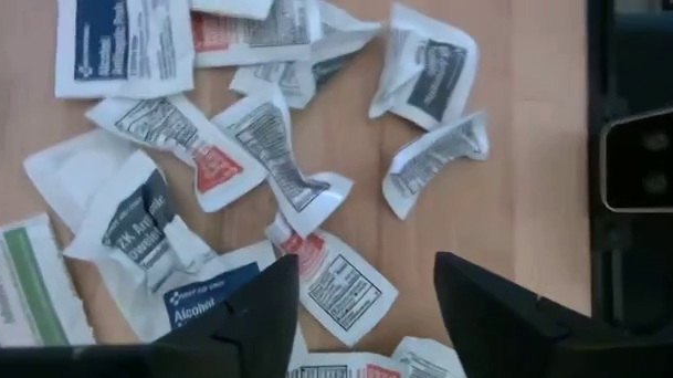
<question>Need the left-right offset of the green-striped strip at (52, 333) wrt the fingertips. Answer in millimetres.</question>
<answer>left: 109 millimetres</answer>
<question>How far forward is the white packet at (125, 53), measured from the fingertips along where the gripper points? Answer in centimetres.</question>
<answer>4.9 centimetres</answer>
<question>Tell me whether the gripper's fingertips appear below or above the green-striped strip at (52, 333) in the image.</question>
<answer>above</answer>
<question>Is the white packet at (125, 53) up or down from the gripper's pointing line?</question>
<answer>up</answer>
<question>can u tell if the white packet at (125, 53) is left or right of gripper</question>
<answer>left</answer>
